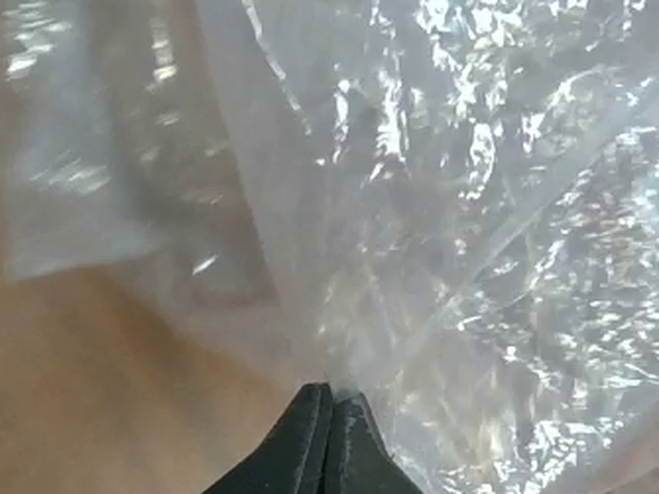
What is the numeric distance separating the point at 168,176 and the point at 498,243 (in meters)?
0.090

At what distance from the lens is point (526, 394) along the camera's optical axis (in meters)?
0.214

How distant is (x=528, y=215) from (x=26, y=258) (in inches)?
5.28

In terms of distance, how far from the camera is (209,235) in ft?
0.673

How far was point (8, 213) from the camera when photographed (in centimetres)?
20.2

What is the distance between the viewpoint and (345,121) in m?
0.198

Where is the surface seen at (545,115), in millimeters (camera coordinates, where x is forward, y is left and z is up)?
(208, -59, 36)

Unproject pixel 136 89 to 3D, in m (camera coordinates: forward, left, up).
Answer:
(0.199, 0.049, 0.040)

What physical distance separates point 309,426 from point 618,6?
152 millimetres

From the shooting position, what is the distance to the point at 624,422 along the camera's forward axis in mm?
222

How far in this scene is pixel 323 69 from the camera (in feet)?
0.647

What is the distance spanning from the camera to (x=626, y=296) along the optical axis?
8.47 inches

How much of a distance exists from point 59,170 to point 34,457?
0.258 ft

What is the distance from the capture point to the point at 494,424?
21.3cm

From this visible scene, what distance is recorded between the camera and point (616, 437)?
0.222 meters

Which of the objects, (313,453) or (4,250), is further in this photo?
(4,250)

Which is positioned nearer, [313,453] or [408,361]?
[313,453]

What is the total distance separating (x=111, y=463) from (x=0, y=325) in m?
0.048

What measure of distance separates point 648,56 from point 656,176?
3.4cm

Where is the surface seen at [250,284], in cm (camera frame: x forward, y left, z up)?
(20.9, 2.1, -1.0)
